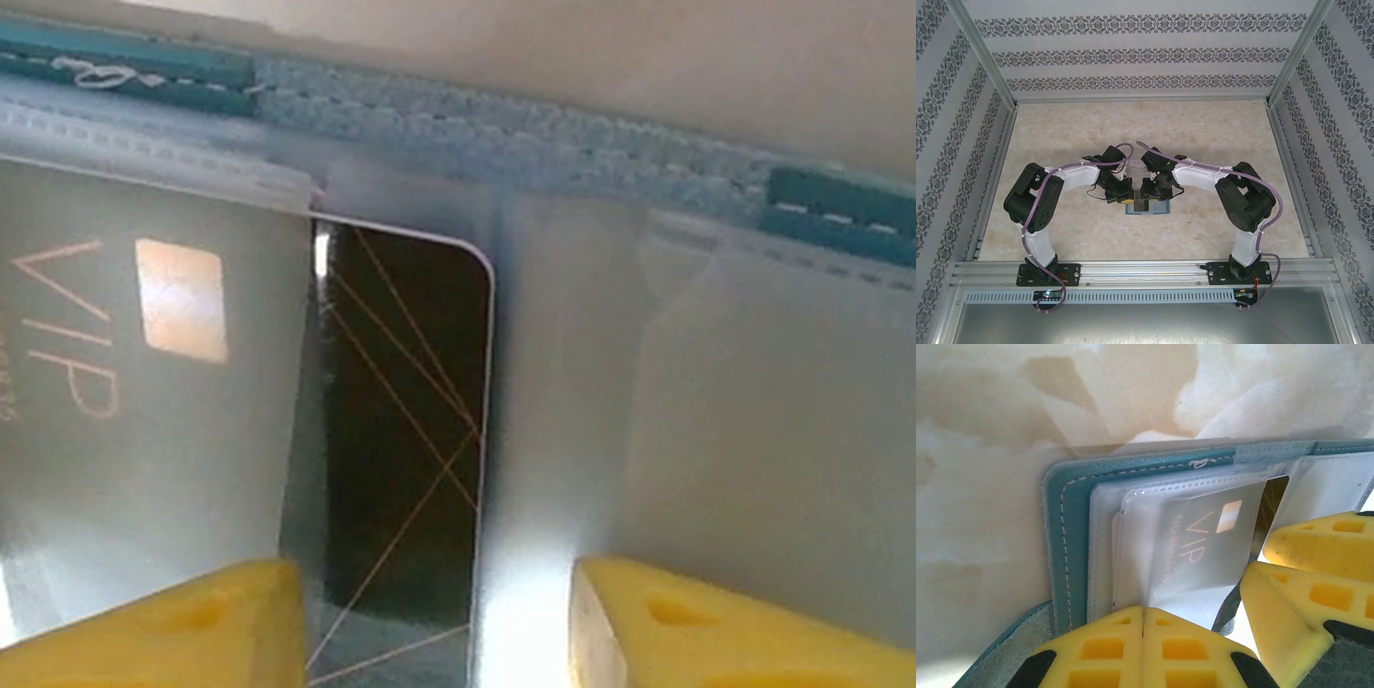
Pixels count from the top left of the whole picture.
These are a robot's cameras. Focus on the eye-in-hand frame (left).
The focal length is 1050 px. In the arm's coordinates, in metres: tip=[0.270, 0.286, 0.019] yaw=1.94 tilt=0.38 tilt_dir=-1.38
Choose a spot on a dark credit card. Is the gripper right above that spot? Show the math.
Dark credit card: at (407, 416)
Where the gripper would land: (461, 569)
Error right in the picture ≈ -0.006 m
Error up in the picture ≈ 0.015 m
Picture right, in the arm's axes = (cos(yaw), sin(yaw)) = (cos(1.94), sin(1.94)) = (-0.361, 0.933)
Picture up, in the arm's axes = (-sin(yaw), cos(yaw)) = (-0.933, -0.361)
Move = error right * picture right + error up * picture up = -0.006 * (-0.361, 0.933) + 0.015 * (-0.933, -0.361) = (-0.012, -0.011) m
New position = tip + move = (0.270, 0.286) + (-0.012, -0.011) = (0.258, 0.275) m
Distance to move = sqrt((-0.012)^2 + (-0.011)^2) = 0.016 m
Lined up (within 0.02 m)? 0.016 < 0.02, so yes
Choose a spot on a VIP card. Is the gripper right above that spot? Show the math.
VIP card: at (88, 335)
Where the gripper would land: (461, 569)
Error right in the picture ≈ -0.039 m
Error up in the picture ≈ 0.018 m
Picture right, in the arm's axes = (cos(yaw), sin(yaw)) = (cos(1.94), sin(1.94)) = (-0.361, 0.933)
Picture up, in the arm's axes = (-sin(yaw), cos(yaw)) = (-0.933, -0.361)
Move = error right * picture right + error up * picture up = -0.039 * (-0.361, 0.933) + 0.018 * (-0.933, -0.361) = (-0.003, -0.043) m
New position = tip + move = (0.270, 0.286) + (-0.003, -0.043) = (0.267, 0.243) m
Distance to move = sqrt((-0.003)^2 + (-0.043)^2) = 0.043 m
Lined up (within 0.02 m)? 0.043 >= 0.02, so no
